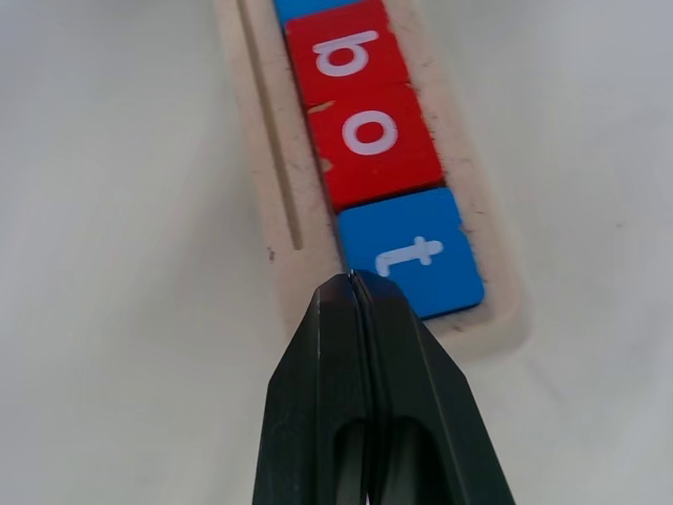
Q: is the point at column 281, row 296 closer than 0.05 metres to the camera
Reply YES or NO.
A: NO.
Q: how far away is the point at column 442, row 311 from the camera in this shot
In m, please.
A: Approx. 0.098 metres.
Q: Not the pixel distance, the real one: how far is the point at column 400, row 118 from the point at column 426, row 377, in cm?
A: Approx. 7.4 centimetres.
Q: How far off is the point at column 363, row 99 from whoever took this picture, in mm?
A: Approx. 114 millimetres.
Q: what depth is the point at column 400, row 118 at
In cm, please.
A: Approx. 11.2 centimetres.
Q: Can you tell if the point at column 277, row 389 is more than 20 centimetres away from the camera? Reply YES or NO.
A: NO.
